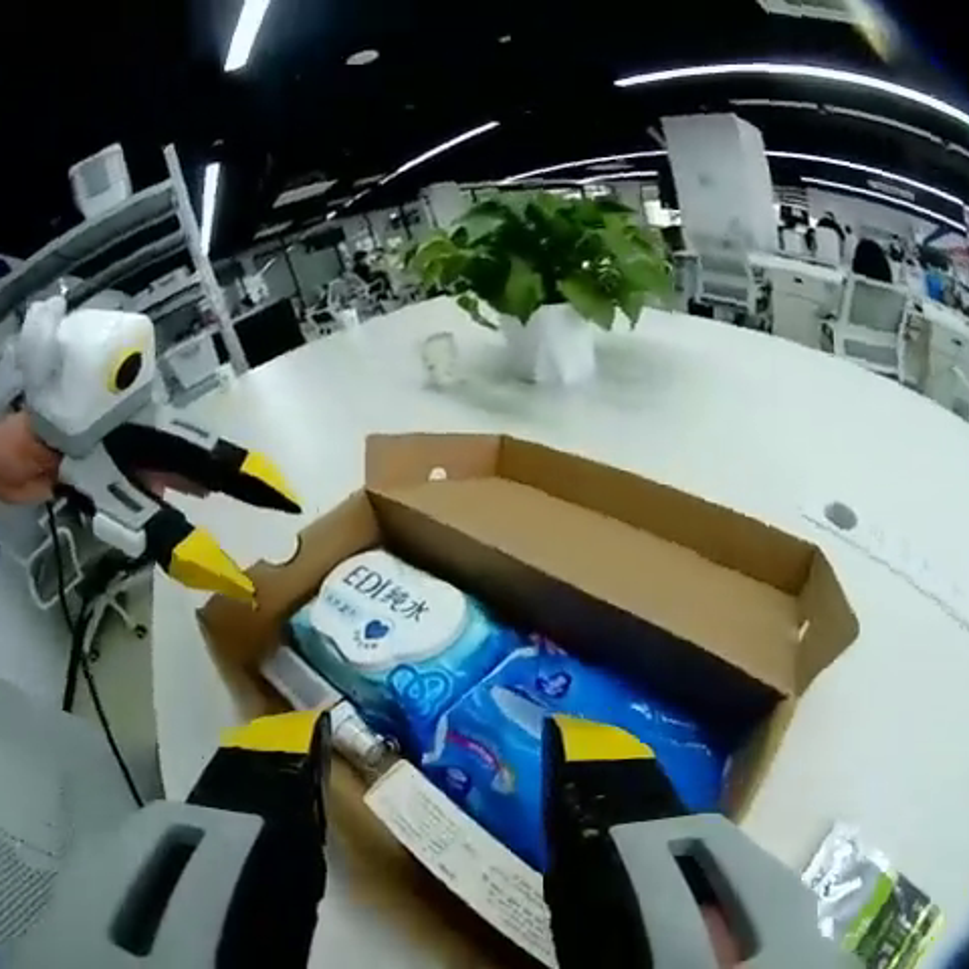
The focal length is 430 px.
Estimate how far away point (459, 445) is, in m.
0.368
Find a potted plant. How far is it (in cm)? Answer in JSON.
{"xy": [550, 261], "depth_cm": 45.8}
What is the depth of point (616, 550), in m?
0.256
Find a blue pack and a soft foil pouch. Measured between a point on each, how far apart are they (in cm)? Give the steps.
Blue pack: at (483, 758), depth ~ 17.2 cm
Soft foil pouch: at (388, 630), depth ~ 22.9 cm
Difference across the image ~ 6.7 cm
Depth difference = 22.9 - 17.2 = 5.7 cm
Distance = sqrt(difference across the image**2 + depth difference**2) = sqrt(6.7**2 + 5.7**2) = 8.8 cm
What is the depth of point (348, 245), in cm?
513.3
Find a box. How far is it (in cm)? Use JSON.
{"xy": [659, 584], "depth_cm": 21.0}
